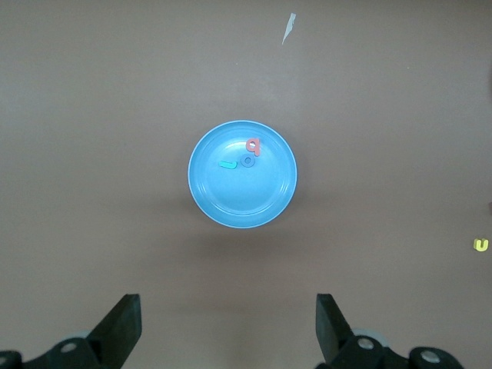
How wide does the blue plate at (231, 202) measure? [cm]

19.9

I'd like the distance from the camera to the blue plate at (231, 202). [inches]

22.3

